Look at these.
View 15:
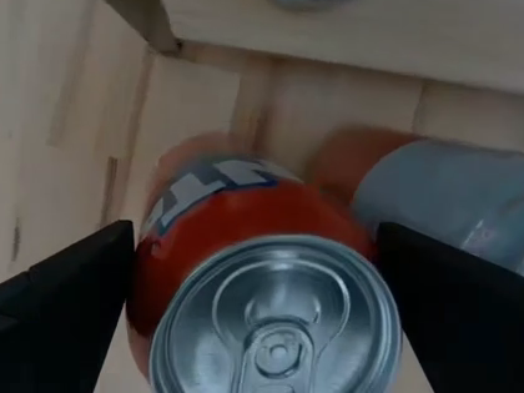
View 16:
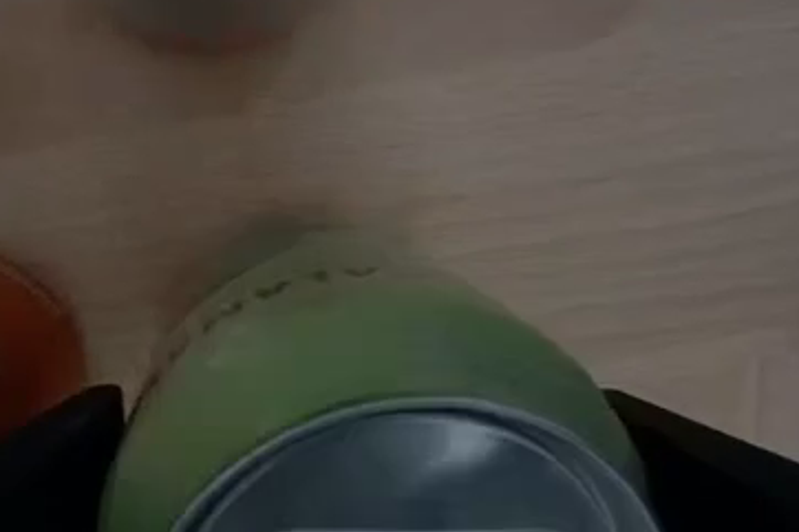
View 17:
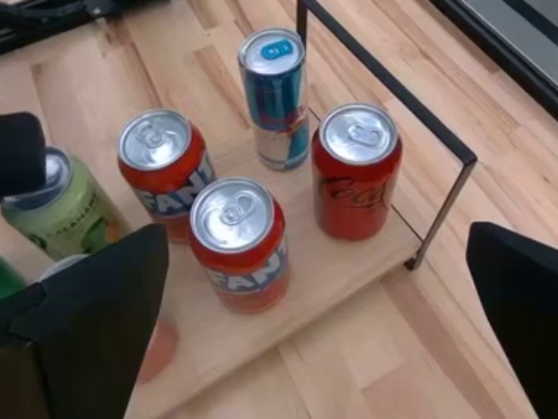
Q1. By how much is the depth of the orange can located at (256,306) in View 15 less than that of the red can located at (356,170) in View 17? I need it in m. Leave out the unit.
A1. 0.243

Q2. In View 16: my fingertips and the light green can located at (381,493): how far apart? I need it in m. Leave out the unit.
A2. 0.035

